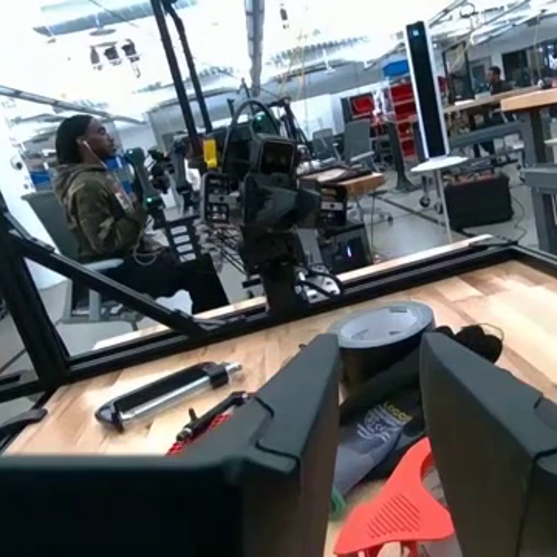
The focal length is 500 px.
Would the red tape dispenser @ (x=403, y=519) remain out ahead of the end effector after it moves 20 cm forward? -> no
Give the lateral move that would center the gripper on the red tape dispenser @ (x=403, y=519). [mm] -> 26 mm right, approximately.
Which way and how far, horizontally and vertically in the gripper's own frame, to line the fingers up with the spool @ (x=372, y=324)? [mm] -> It's 31 mm right and 176 mm down in the gripper's frame.
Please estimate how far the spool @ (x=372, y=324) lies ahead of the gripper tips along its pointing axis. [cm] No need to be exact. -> 38 cm in the pointing direction.
